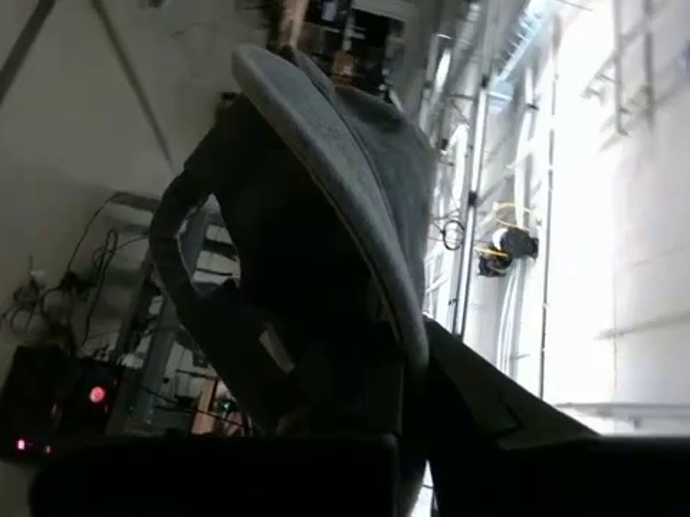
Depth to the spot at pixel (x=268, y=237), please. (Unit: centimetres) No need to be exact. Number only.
13

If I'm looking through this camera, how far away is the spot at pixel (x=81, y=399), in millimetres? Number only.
2116

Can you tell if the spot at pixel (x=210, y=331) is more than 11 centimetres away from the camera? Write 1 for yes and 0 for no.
1

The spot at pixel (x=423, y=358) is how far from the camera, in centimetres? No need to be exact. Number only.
9

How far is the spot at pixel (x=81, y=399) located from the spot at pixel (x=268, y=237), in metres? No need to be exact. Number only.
2.40

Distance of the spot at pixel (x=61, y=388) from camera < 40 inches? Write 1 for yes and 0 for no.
0

